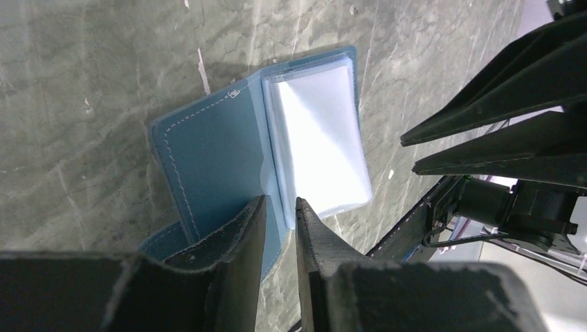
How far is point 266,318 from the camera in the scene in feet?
0.709

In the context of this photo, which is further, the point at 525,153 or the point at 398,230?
the point at 398,230

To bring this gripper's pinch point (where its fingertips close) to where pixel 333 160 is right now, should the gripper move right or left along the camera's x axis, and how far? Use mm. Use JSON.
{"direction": "right", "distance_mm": 31}

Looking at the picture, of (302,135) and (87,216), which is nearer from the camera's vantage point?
(87,216)

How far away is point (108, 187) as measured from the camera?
0.121 meters

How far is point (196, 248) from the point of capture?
0.083 meters

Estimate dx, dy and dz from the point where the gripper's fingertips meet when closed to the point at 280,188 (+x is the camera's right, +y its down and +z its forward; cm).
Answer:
(-0.1, -0.5, 3.3)

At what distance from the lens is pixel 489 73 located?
151 millimetres

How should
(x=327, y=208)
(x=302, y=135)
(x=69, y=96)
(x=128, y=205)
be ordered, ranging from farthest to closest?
(x=327, y=208) → (x=302, y=135) → (x=128, y=205) → (x=69, y=96)

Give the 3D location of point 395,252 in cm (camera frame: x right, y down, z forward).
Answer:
(12.4, 10.2, 35.9)

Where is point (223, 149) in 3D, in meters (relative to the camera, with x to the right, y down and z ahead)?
(-0.033, -0.009, 0.144)

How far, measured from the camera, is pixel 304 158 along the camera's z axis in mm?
177

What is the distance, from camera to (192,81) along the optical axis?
13.4 cm

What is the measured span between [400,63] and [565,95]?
0.165 m

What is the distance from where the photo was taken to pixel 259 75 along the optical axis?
157 millimetres

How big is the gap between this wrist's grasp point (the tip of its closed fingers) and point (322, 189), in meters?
0.045

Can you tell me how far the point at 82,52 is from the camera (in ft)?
0.340

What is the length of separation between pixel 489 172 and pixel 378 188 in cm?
15.1

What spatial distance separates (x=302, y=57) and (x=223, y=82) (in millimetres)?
55

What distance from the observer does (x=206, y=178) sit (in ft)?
0.453

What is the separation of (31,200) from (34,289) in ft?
0.319

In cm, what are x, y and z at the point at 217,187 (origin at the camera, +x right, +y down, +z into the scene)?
(-3.6, 1.0, 14.4)

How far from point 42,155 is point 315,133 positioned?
0.125m

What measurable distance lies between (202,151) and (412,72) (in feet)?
0.728

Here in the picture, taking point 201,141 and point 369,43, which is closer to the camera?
point 201,141

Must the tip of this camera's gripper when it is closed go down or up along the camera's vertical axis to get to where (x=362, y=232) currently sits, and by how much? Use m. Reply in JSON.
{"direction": "down", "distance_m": 0.044}

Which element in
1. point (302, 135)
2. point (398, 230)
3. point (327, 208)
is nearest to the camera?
point (302, 135)
